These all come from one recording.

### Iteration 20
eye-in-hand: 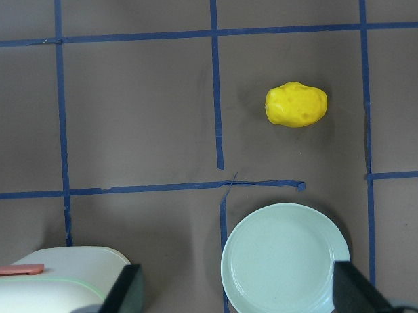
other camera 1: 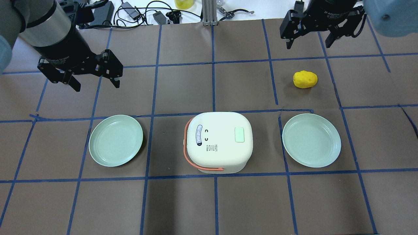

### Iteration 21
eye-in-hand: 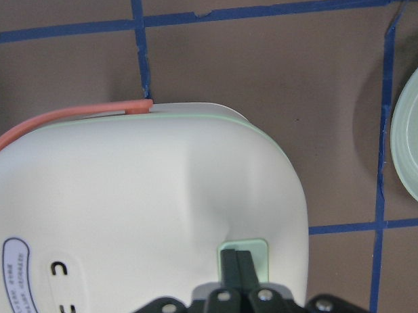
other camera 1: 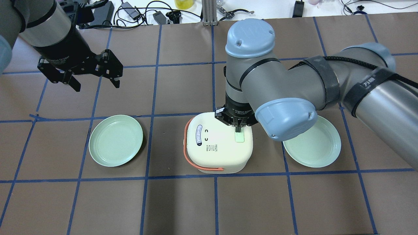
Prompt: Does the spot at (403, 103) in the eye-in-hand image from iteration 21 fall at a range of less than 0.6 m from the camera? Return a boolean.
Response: True

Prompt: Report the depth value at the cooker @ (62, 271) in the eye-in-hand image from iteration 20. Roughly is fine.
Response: The cooker @ (62, 271) in the eye-in-hand image from iteration 20 sits 0.37 m from the camera.

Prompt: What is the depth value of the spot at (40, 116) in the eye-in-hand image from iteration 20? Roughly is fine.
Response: Looking through the camera, the spot at (40, 116) in the eye-in-hand image from iteration 20 is about 0.49 m away.

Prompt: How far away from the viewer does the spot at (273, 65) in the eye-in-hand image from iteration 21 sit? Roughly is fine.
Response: From where the picture was taken, the spot at (273, 65) in the eye-in-hand image from iteration 21 is about 0.31 m away.

